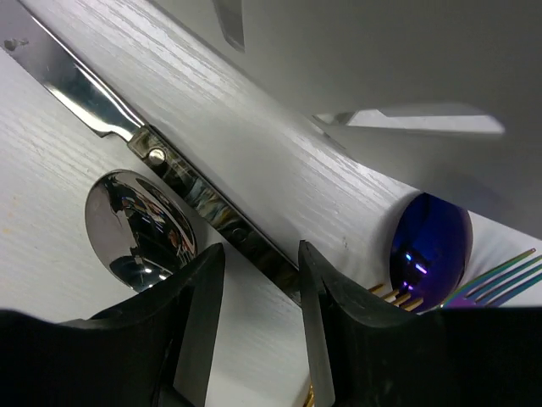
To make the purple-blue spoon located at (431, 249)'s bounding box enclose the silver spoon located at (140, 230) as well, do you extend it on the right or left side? left
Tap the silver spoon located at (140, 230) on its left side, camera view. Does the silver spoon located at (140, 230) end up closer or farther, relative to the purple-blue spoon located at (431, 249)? closer
